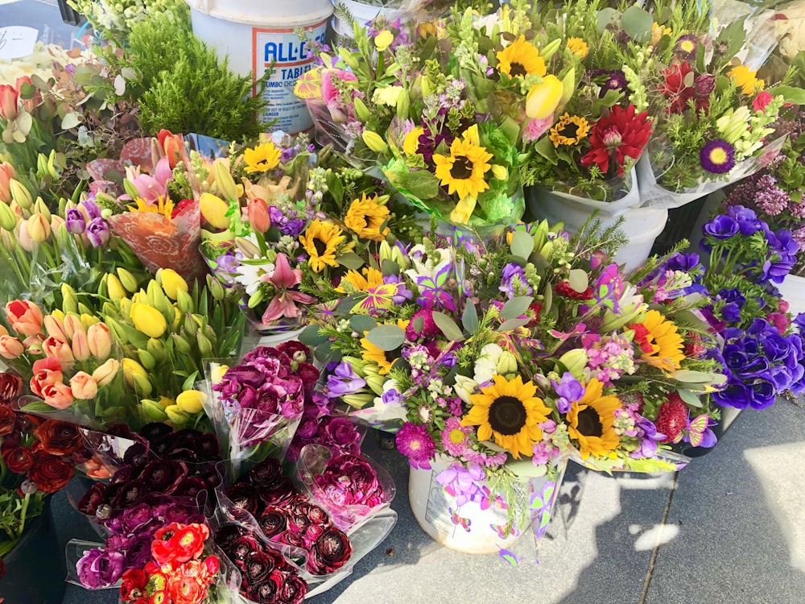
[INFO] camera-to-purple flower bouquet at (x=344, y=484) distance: 1.3m
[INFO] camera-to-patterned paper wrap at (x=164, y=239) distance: 1.4m
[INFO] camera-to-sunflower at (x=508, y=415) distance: 1.2m
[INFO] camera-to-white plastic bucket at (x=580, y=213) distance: 1.6m
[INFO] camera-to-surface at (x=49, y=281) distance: 1.3m
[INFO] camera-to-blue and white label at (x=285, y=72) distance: 1.8m
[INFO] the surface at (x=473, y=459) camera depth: 1.2m
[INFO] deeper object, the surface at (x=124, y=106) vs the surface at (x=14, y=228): The surface at (x=124, y=106)
